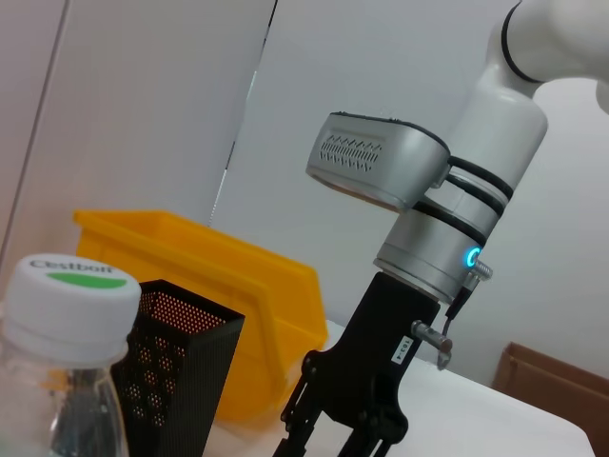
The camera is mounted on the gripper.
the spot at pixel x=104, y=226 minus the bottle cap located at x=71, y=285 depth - 13.2 inches.
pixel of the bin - x=238, y=285
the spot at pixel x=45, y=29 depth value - 19.8 inches.
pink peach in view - No.
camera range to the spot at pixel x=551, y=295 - 102.3 inches.
